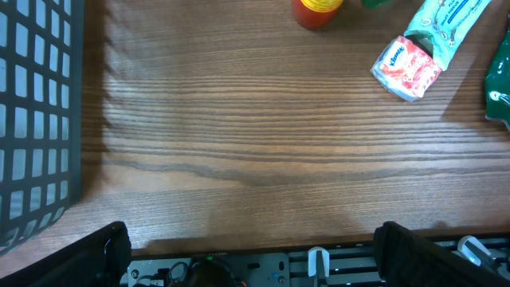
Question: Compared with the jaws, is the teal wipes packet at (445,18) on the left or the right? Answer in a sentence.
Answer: The side of the gripper that the teal wipes packet at (445,18) is on is the right.

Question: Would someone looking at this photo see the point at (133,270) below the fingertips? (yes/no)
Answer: Yes.

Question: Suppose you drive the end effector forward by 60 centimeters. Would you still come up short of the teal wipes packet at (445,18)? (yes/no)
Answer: No.

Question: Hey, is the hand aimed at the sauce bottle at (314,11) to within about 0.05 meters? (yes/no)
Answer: No.

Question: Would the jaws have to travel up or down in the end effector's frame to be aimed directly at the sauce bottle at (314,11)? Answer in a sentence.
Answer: To aim directly at the sauce bottle at (314,11), the end effector must shift, in its own frame, up.

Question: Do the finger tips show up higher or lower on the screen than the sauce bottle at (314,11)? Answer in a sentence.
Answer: The finger tips are lower in the photo.

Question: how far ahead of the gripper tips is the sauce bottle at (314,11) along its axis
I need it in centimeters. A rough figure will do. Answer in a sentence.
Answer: To be level with the sauce bottle at (314,11), the gripper must still advance 27 centimeters.

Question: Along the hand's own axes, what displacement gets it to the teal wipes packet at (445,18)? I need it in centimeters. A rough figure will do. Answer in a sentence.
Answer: The fingertips will meet the teal wipes packet at (445,18) after a gripper-frame move of 25 centimeters right, 7 centimeters up and 30 centimeters forward.

